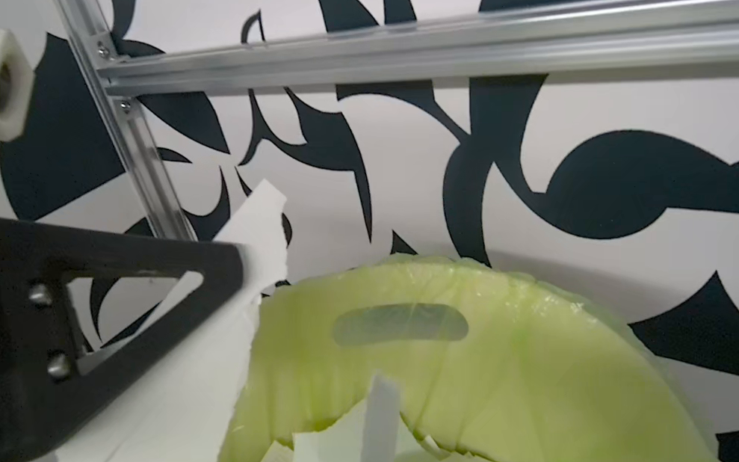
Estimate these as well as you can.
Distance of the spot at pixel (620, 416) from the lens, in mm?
About 233 millimeters from the camera.
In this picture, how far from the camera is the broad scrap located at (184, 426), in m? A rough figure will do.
I'd say 0.16 meters.
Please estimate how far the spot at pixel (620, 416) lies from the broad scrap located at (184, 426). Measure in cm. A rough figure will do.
19 centimeters or so.
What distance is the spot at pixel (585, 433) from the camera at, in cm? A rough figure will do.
I'd estimate 27 centimeters.
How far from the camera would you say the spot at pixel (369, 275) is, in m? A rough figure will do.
About 0.31 meters from the camera.
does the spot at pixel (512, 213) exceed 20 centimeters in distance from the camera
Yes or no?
Yes.
